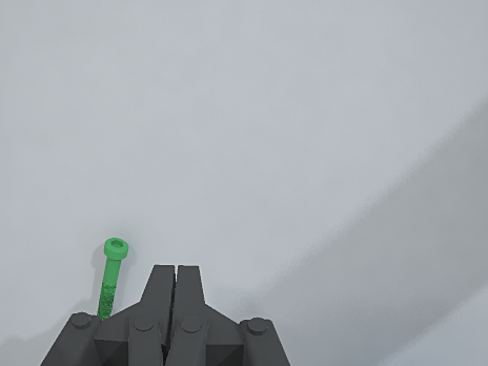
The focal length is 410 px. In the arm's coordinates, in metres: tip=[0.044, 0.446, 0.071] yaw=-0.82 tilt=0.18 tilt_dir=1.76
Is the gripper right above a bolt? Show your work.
Bolt: at (115, 256)
Spot straight below the gripper: (198, 236)
Offset right in the picture ≈ -0.029 m
Offset up in the picture ≈ -0.007 m
Picture right, in the arm's axes = (cos(yaw), sin(yaw)) = (cos(-0.82), sin(-0.82)) = (0.682, -0.731)
Picture up, in the arm's axes = (-sin(yaw), cos(yaw)) = (0.731, 0.682)
Move = offset right × picture right + offset up × picture up = -0.029 × (0.682, -0.731) + (-0.007) × (0.731, 0.682) = (-0.025, 0.016) m
Goal = tip + move = (0.044, 0.446) + (-0.025, 0.016) = (0.019, 0.462) m
Distance to move = √((-0.025)² + 0.016²) = 0.030 m
Lined up (within 0.02 m)? 0.030 ≥ 0.02, so no
